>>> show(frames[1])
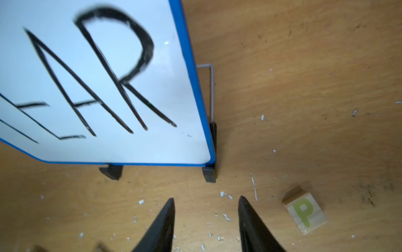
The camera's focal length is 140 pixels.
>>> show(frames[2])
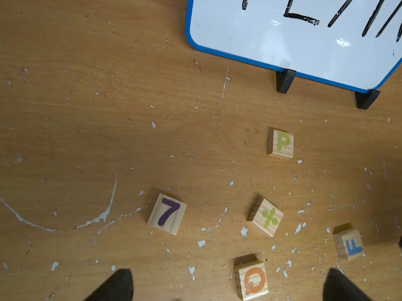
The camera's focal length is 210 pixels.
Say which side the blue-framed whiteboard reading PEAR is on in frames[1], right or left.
left

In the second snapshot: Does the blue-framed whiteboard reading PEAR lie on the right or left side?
right

